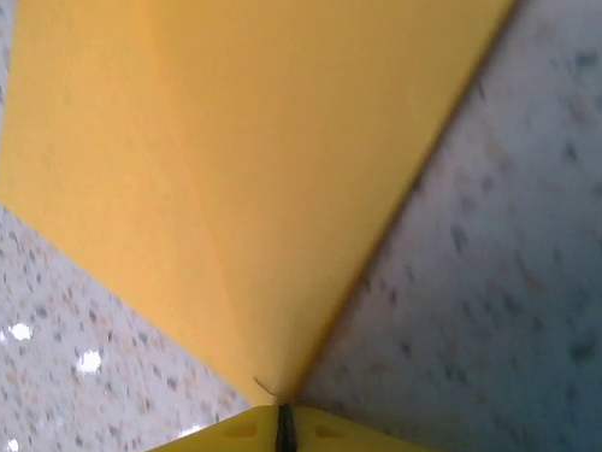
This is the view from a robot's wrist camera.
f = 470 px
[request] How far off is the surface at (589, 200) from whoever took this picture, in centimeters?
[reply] About 6.5 centimetres.
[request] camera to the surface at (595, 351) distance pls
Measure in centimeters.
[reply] Estimated at 6.8 centimetres.
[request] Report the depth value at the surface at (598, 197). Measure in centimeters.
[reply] 6.4 centimetres from the camera.
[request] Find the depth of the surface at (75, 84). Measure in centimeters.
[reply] Roughly 10.0 centimetres from the viewpoint.
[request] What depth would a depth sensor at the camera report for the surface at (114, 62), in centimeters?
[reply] Looks like 9.4 centimetres.
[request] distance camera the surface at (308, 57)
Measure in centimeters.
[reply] Approximately 7.6 centimetres.
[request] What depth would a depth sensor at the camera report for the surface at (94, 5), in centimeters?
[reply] Maybe 9.4 centimetres.
